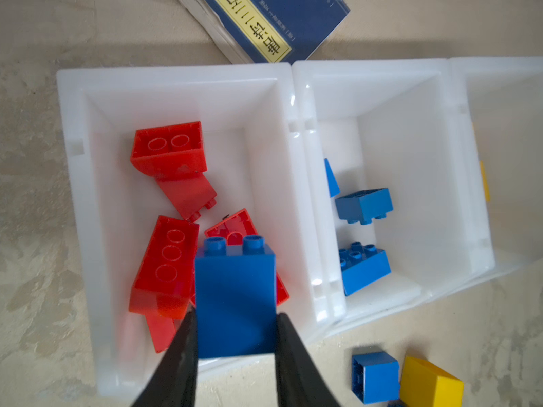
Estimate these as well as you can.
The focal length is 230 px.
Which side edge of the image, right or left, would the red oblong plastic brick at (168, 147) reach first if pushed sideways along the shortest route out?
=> left
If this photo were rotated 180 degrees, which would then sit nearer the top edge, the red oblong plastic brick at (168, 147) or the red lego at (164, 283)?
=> the red lego
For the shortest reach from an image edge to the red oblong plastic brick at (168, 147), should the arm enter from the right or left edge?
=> left
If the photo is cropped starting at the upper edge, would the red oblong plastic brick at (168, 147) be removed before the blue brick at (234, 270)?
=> yes
